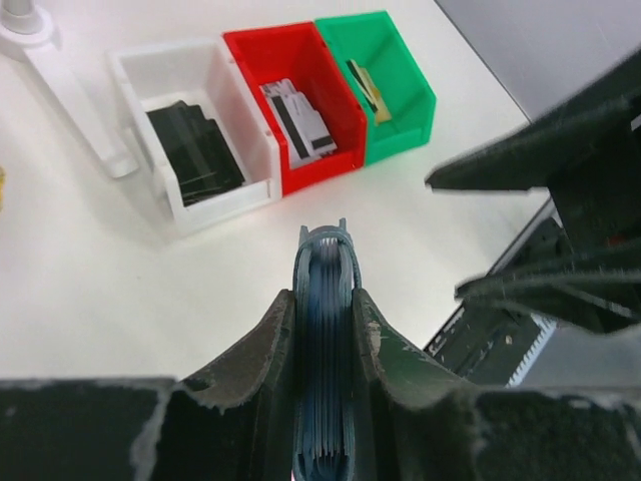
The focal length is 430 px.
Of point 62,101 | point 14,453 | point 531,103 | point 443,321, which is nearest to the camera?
point 14,453

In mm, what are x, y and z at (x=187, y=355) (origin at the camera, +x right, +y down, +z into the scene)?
(-129, 112, 425)

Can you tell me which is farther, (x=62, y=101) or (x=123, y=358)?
(x=62, y=101)

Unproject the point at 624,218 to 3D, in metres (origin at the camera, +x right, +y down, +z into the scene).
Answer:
(0.137, -0.010, 0.191)

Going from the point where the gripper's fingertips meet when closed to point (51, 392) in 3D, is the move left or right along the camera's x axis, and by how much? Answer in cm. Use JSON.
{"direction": "left", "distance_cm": 2.3}

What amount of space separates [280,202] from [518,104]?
22.91 inches

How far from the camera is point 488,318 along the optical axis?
0.580 metres

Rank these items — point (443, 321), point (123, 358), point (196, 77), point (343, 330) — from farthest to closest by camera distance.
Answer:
1. point (443, 321)
2. point (196, 77)
3. point (123, 358)
4. point (343, 330)

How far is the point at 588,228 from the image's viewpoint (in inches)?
8.13

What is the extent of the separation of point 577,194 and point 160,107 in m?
0.427

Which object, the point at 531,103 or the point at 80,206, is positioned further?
the point at 531,103

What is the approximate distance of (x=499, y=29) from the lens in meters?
0.780

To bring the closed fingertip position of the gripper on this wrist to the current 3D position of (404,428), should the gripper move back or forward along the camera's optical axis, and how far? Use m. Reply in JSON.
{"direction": "back", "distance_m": 0.103}

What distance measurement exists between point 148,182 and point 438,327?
0.384 metres

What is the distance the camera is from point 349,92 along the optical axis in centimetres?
50.6

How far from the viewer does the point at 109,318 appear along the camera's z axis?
1.343 ft

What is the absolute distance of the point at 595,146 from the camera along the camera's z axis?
19.4 centimetres

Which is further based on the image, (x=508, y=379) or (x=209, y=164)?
(x=508, y=379)

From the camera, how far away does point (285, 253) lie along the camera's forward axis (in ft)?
1.634

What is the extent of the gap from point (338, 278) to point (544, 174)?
0.421ft

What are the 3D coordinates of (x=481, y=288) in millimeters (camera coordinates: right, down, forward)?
(64, 19, 170)

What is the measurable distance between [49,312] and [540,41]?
2.715 ft

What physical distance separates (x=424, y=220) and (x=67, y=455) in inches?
23.04

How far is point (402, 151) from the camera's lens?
615mm

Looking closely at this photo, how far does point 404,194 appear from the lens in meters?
0.592

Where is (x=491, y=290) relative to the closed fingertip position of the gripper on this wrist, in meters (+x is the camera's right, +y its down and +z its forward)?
(0.066, 0.001, 0.020)

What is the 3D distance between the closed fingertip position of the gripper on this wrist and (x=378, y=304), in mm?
386
